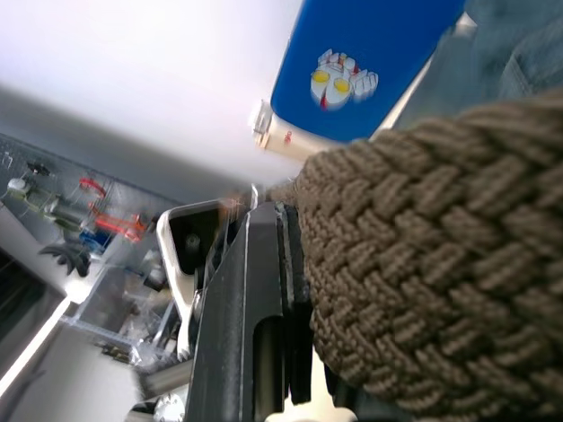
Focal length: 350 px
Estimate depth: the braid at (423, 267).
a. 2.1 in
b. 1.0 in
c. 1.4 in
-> a. 2.1 in
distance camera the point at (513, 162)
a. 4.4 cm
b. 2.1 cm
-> a. 4.4 cm
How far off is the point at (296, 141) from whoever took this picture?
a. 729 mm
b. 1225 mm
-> a. 729 mm
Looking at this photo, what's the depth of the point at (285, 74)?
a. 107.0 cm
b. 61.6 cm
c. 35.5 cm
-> b. 61.6 cm
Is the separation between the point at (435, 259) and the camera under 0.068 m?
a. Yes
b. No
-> a. Yes
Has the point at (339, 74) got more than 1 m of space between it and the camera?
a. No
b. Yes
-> a. No
